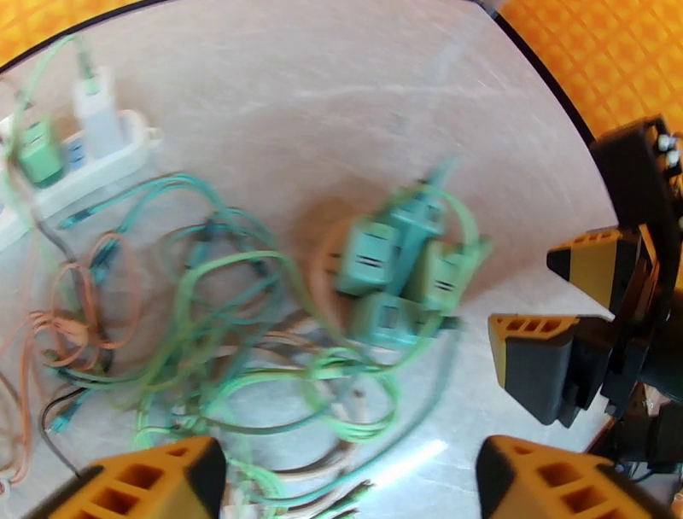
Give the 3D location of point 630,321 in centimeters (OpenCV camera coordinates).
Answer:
(13.0, 2.1, 11.9)

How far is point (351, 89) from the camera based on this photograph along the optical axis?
0.31 m

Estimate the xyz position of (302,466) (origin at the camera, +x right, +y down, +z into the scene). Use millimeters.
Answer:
(-26, 129, 216)

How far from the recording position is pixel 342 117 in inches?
11.69

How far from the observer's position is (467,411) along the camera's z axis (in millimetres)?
259

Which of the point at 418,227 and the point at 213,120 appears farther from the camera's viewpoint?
the point at 213,120

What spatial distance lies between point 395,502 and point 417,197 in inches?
8.43

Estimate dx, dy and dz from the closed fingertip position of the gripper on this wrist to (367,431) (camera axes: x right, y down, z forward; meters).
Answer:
(0.015, 0.059, 0.139)

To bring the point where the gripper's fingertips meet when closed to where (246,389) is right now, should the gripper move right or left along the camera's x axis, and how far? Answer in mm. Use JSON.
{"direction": "left", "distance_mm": 64}

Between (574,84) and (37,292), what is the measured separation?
2.643 ft

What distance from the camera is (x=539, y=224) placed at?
1.085 feet

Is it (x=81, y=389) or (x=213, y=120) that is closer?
(x=81, y=389)

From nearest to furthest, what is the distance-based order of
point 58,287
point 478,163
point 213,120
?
1. point 58,287
2. point 213,120
3. point 478,163

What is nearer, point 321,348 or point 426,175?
point 321,348

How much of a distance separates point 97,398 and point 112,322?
0.06 m

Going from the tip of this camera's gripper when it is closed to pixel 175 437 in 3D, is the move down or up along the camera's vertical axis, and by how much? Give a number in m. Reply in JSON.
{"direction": "down", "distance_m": 0.057}

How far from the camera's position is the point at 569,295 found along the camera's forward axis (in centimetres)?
32.3

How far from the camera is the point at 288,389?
0.23 m

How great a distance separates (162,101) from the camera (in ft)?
0.85

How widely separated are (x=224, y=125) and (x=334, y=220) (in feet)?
0.40

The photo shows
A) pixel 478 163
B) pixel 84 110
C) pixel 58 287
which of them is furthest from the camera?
pixel 478 163

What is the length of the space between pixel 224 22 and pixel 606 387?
450mm

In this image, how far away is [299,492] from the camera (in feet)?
0.69

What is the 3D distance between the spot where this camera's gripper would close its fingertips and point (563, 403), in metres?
0.12

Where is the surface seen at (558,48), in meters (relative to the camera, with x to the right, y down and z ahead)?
(0.407, -0.423, 0.464)

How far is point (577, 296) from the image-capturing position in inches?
12.93

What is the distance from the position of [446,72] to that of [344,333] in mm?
322
